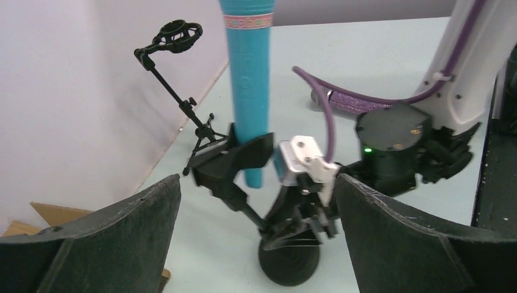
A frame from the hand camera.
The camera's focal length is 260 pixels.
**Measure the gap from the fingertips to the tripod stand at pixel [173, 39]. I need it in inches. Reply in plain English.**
Distance is 17.3in.

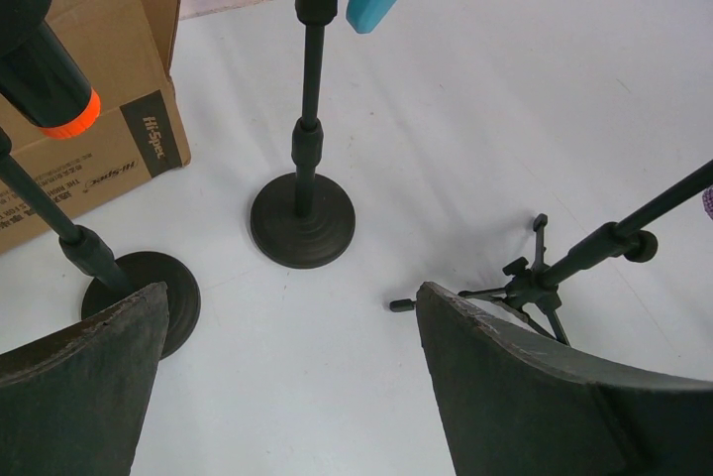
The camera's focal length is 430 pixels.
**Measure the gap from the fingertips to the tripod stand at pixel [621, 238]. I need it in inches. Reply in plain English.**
Distance is 9.5in.

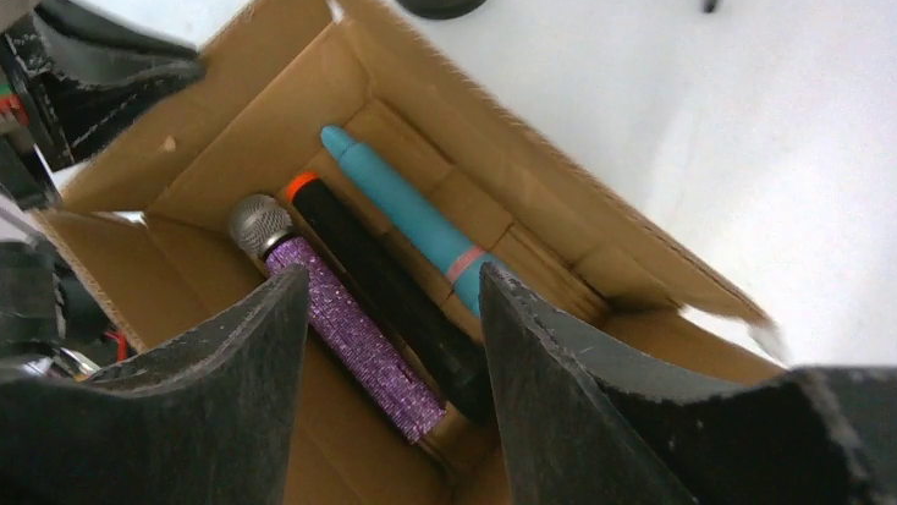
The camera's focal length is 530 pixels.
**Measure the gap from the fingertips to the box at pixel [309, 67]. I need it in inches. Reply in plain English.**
Distance is 10.2in.

